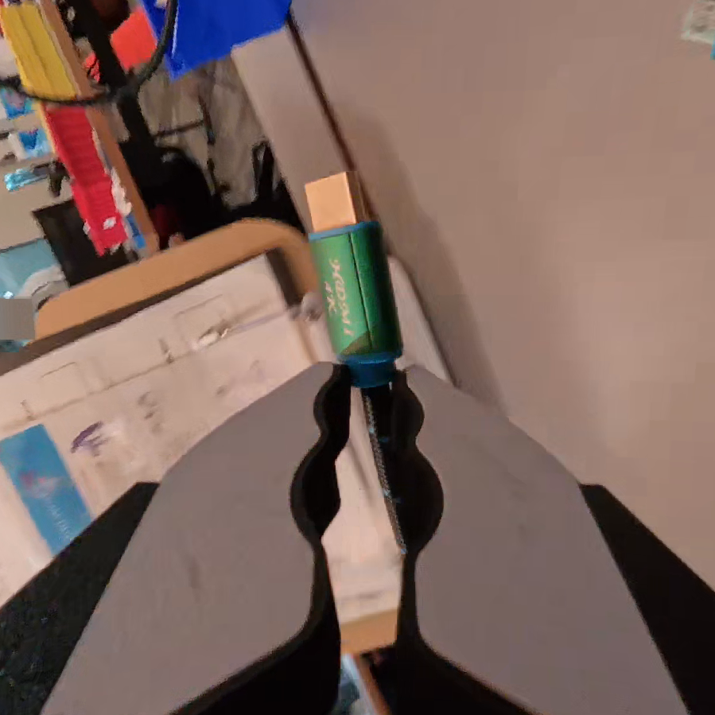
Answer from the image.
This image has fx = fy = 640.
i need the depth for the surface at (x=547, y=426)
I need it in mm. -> 422 mm
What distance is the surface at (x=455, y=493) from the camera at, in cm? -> 9 cm
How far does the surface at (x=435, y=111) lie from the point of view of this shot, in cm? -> 42 cm
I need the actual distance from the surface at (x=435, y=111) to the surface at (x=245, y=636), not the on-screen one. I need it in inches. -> 16 in
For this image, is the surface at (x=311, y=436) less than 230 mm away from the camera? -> Yep
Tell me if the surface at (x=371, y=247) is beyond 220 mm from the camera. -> Nope
